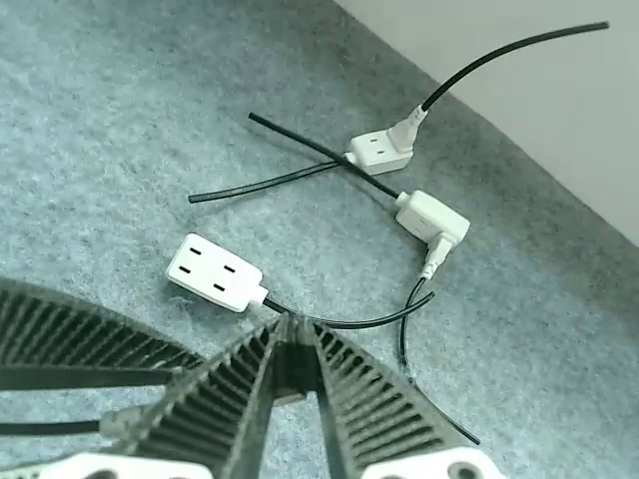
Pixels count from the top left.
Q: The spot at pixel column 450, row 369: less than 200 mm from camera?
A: nope
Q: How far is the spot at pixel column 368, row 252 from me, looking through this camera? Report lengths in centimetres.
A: 32.8 cm
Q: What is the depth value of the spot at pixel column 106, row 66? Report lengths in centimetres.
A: 32.6 cm
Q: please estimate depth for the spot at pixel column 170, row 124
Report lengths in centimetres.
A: 32.1 cm
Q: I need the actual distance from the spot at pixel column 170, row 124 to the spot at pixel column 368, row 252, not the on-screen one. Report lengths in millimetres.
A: 169 mm
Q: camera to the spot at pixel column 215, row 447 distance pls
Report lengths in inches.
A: 3.1 in
